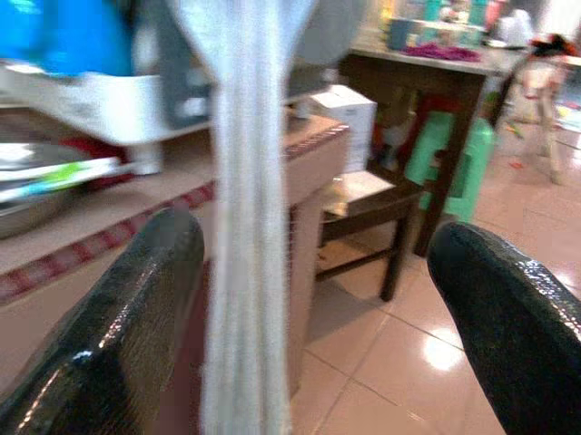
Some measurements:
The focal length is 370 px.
**Can you tell me which is farther away, point 266,30 or point 229,420?**
point 229,420

**For the log: distance between point 139,30 and point 99,175? Roughly is fine. Write numbers in words.**
seventeen centimetres

**Which of point 139,30 and point 447,273 is at the front, depth-wise?**
point 447,273

**Who is nearer to the camera, point 453,273 or point 99,175?**
point 453,273

**Has point 227,375 got more than 90 centimetres of space between it and the camera? (Y/N)**
N

